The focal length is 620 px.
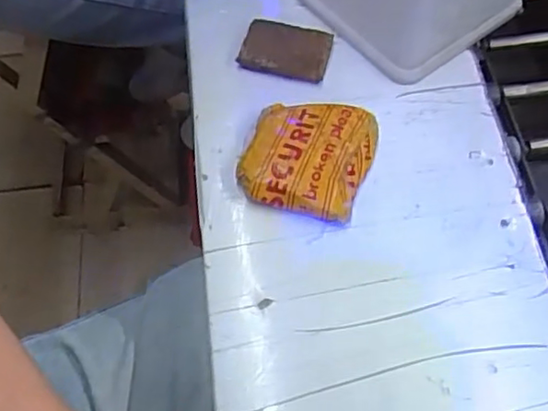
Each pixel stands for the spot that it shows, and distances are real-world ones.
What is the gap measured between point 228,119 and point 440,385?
0.250 m

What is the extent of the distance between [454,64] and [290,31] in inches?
5.34

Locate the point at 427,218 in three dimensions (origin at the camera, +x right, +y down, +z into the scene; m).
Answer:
(0.109, 0.010, 0.433)

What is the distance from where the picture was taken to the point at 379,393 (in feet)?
1.233

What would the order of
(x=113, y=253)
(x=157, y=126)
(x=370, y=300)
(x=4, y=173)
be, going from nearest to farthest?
(x=370, y=300) < (x=157, y=126) < (x=113, y=253) < (x=4, y=173)

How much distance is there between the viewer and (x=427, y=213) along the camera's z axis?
43.4 cm

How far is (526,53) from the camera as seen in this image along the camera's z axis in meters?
0.607

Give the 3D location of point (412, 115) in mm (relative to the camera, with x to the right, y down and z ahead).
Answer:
(107, -69, 478)

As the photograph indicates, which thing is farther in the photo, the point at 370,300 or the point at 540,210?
the point at 540,210

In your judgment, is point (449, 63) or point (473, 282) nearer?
point (473, 282)

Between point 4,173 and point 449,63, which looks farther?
point 4,173

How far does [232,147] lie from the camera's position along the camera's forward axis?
1.537 feet

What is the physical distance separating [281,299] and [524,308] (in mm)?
160

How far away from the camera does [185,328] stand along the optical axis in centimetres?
46.3

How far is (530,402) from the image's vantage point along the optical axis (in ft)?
1.218

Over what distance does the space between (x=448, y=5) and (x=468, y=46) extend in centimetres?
7.8

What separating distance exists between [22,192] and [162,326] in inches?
39.71

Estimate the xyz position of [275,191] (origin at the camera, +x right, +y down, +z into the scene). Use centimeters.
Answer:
(0.2, -1.0, 42.8)

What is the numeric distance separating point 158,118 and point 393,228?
2.312ft

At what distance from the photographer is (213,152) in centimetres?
46.7

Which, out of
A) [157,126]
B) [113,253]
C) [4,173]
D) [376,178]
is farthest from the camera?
[4,173]

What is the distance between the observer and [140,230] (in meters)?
1.326

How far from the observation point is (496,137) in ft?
1.527
